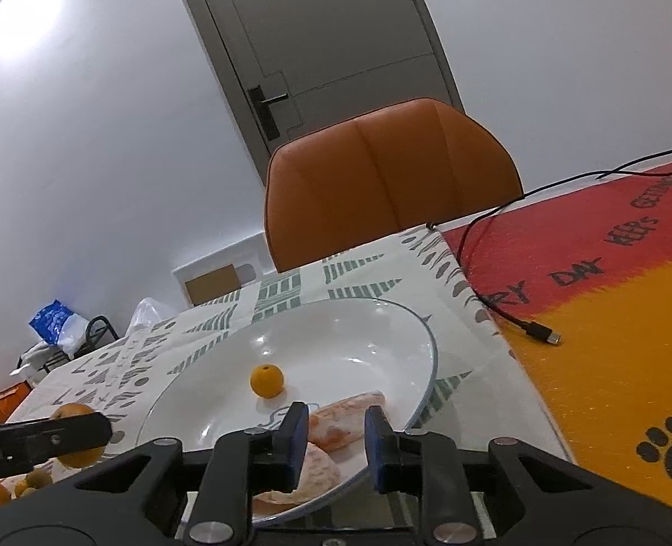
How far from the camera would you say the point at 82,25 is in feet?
4.49

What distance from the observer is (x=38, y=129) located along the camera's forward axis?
1.51 meters

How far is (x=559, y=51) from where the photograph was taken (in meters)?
0.80

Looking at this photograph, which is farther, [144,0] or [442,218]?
[144,0]

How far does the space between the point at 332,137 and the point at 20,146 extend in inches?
68.31

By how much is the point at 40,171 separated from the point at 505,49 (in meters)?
1.99

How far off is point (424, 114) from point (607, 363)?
26.14 inches

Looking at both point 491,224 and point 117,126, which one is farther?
point 117,126

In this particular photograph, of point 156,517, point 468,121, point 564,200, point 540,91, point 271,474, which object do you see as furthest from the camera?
point 540,91

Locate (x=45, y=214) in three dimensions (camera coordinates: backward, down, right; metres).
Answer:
(-1.663, -0.323, -1.415)

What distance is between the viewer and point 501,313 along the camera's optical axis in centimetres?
29.7

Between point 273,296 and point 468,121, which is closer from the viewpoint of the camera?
point 273,296

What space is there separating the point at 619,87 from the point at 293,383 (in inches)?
33.63

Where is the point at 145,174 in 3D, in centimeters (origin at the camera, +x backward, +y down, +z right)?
(-164.8, -44.5, -82.4)

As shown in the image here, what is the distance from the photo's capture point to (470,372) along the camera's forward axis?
0.794ft

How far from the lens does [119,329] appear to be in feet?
6.19

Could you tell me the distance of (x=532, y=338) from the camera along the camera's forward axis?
0.26 meters

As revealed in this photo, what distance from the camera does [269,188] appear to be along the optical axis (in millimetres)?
747

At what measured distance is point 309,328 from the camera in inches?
12.94

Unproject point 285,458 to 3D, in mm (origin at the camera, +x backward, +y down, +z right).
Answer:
(-88, 42, -12)

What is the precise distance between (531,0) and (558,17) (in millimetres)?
108

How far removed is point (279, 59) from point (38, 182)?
127.1cm

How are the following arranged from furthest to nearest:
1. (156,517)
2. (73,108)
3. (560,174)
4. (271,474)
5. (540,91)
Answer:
(73,108) → (560,174) → (540,91) → (271,474) → (156,517)
